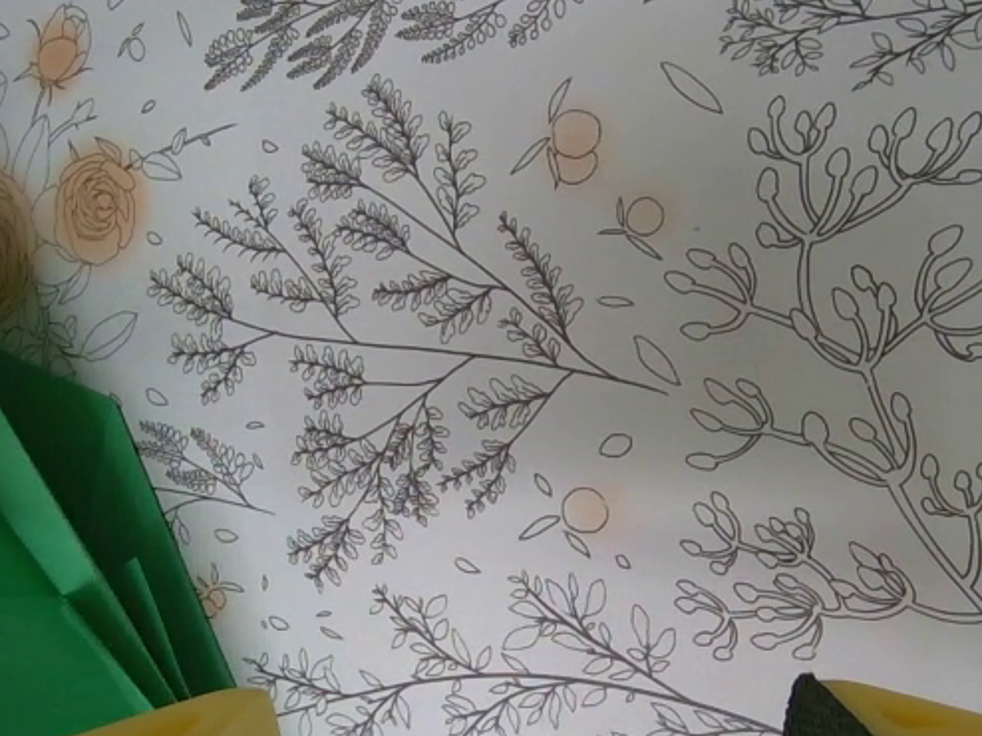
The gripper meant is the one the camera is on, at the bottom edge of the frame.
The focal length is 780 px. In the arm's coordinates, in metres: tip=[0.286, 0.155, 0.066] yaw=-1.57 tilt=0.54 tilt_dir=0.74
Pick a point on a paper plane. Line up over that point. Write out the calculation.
Paper plane: pixel (6, 563)
Spot straight below the gripper: (645, 601)
Gap right in the image ≈ -0.130 m
Gap up in the image ≈ 0.005 m
Image right, in the arm's axes = (cos(yaw), sin(yaw)) = (cos(-1.57), sin(-1.57)) = (0.001, -1.000)
Image up, in the arm's axes = (-sin(yaw), cos(yaw)) = (1.000, 0.001)
Move = gap right * image right + gap up * image up = -0.130 * (0.001, -1.000) + 0.005 * (1.000, 0.001) = (0.005, 0.130) m
New position = tip + move = (0.286, 0.155) + (0.005, 0.130) = (0.291, 0.285) m
Distance to move = sqrt(0.005^2 + 0.130^2) = 0.130 m
Lined up already (within 0.02 m)? 0.130 >= 0.02, so no
